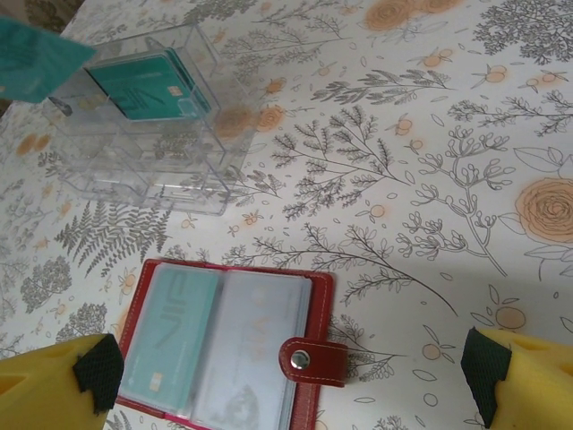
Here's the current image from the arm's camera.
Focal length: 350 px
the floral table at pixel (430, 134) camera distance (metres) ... 0.237
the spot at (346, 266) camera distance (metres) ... 0.221
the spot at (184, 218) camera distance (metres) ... 0.299
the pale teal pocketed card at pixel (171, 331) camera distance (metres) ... 0.242
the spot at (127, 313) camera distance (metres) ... 0.267
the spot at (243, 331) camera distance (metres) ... 0.219
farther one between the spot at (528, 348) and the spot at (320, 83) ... spot at (320, 83)
